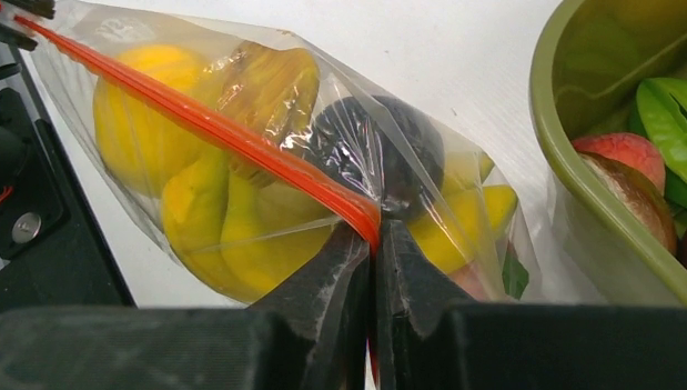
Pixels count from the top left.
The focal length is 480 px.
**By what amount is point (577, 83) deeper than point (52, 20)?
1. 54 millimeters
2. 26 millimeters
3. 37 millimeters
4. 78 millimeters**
1

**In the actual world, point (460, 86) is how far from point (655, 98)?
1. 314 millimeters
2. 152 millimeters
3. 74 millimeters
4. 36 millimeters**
2

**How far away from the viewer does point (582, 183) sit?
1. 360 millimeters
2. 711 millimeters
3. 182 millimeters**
3

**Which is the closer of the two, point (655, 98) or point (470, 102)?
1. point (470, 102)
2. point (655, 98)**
2

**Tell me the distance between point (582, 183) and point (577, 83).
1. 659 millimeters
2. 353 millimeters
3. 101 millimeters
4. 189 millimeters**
3

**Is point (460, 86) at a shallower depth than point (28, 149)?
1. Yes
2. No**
1

